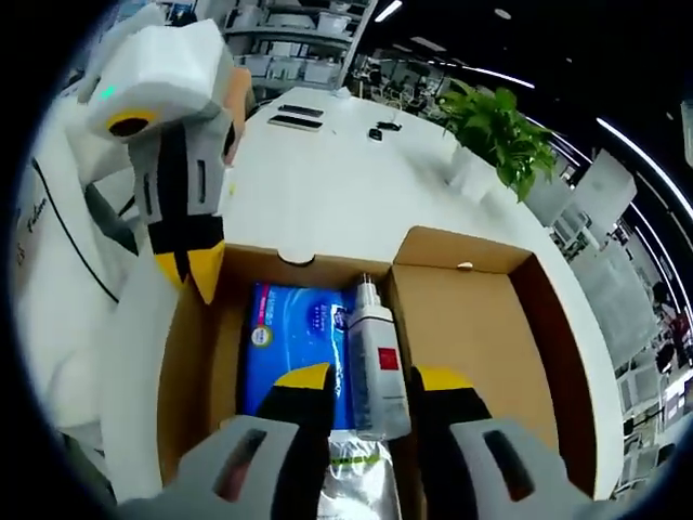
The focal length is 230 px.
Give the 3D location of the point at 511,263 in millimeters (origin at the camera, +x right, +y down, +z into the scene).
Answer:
(159, 0, 211)

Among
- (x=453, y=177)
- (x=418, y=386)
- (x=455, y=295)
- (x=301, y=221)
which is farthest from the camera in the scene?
(x=453, y=177)

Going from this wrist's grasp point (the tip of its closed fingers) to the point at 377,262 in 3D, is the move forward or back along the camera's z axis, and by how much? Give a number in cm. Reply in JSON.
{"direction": "forward", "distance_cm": 4.8}

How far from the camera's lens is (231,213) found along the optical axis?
0.28 metres

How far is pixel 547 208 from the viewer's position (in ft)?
4.06

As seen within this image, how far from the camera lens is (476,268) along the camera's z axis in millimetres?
205

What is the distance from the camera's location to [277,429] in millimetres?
51

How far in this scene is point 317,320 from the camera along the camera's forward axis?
0.16m

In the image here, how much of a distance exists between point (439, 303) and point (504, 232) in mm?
507

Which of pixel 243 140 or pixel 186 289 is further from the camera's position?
pixel 243 140

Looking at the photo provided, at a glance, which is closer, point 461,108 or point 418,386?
point 418,386

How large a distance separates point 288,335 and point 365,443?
92 mm

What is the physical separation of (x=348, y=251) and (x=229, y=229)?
166 millimetres

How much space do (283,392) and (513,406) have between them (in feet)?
0.56

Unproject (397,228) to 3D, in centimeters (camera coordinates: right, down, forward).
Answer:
(5.4, -5.9, 37.5)

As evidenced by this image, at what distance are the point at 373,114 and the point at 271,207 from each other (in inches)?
36.45

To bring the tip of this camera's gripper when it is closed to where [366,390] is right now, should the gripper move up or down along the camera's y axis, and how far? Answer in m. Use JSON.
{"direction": "down", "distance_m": 0.021}

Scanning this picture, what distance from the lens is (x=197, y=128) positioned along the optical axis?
8.4cm

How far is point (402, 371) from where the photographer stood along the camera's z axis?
13.3 centimetres

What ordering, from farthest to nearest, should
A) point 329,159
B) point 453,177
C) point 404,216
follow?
point 453,177, point 329,159, point 404,216

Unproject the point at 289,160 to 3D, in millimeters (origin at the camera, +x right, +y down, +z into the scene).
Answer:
(-155, -210, 414)

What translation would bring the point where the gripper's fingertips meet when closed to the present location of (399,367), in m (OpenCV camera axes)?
(0.010, 0.010, 0.004)

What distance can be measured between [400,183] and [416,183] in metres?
0.06

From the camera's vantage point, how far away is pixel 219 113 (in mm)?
85

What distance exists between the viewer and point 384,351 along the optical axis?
0.14 meters

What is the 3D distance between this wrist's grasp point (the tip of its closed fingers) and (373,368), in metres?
0.01

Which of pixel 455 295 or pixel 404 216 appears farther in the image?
pixel 404 216
